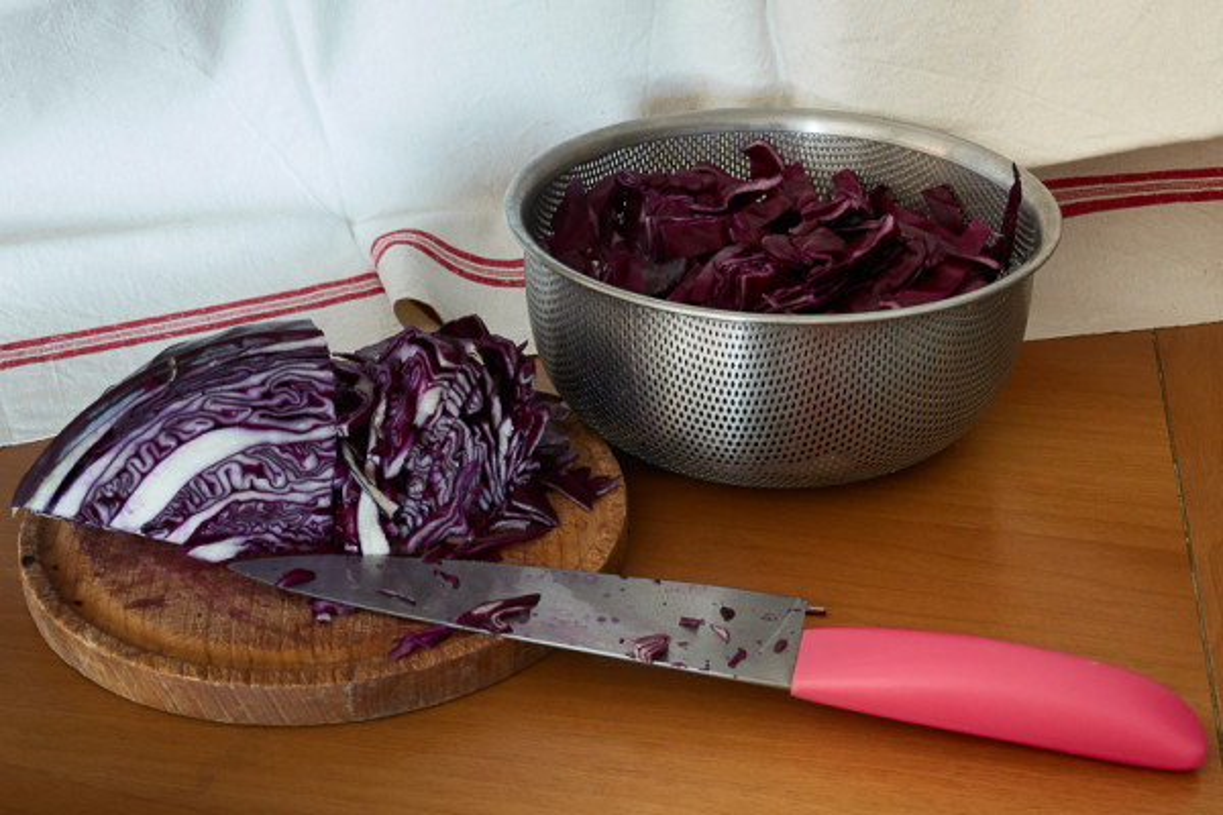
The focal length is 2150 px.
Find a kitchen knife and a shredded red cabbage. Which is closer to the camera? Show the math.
Kitchen knife: at (777, 653), depth ≈ 74.5 cm
Shredded red cabbage: at (775, 239), depth ≈ 84.4 cm
Comparison: 74.5 < 84.4
Closer to the camera: kitchen knife
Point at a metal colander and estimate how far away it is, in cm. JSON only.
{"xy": [779, 359], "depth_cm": 79.0}
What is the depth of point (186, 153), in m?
0.990
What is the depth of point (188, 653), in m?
0.761
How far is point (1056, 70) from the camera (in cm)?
93.1
